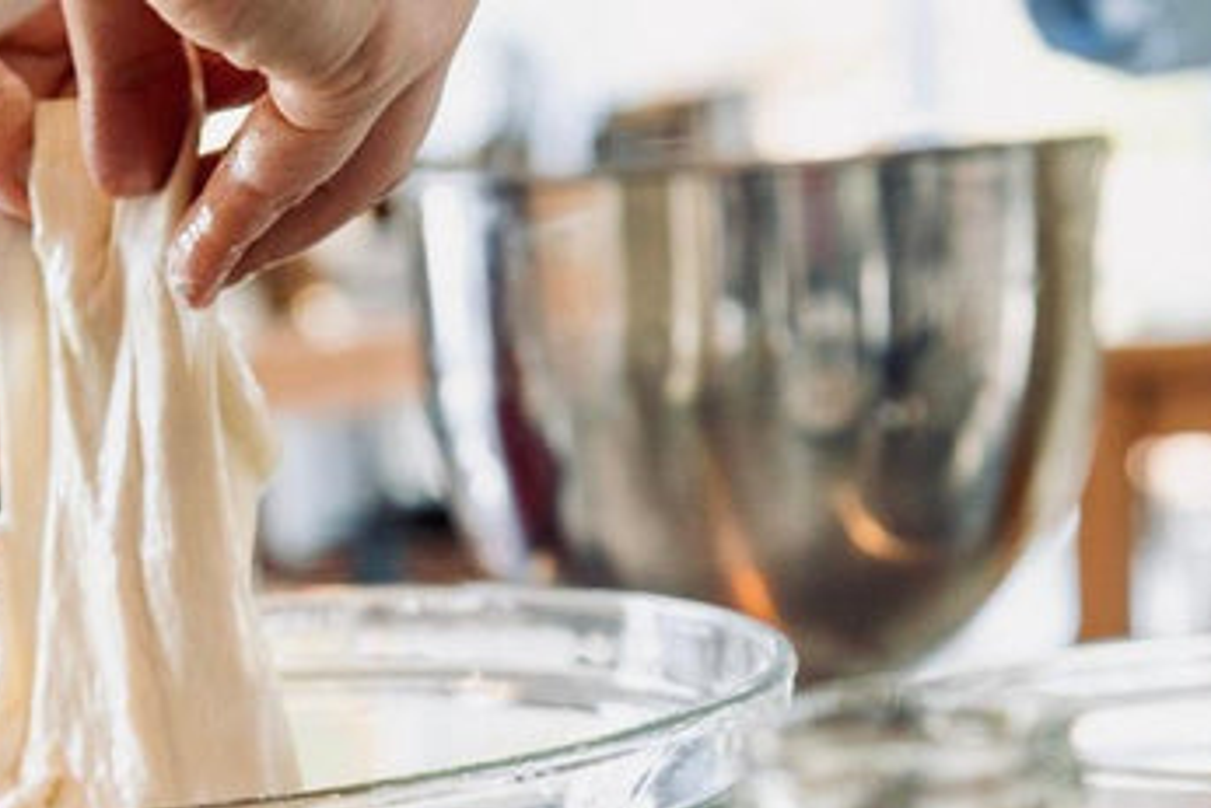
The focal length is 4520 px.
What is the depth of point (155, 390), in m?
0.98
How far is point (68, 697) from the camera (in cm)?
99.7
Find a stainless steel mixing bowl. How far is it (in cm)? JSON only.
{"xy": [771, 376], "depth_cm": 137.9}
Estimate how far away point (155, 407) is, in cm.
98.0
